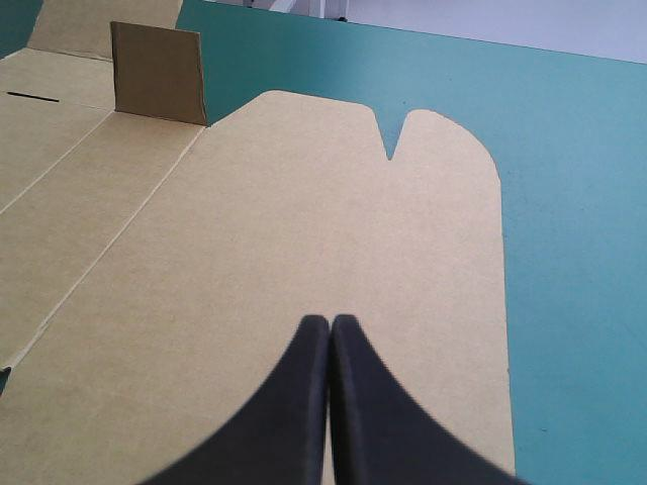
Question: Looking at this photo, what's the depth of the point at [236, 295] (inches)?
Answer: About 13.2 inches.

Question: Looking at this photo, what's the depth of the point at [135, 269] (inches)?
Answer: About 13.7 inches.

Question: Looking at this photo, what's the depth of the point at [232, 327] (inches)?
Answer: About 12.4 inches.

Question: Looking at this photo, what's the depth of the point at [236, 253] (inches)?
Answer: About 14.4 inches.

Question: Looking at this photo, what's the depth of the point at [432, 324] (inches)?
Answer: About 12.9 inches.

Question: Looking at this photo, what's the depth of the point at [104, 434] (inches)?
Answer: About 10.3 inches.

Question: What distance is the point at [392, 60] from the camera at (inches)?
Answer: 25.1 inches.

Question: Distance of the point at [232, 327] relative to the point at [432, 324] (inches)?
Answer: 5.1 inches or so.

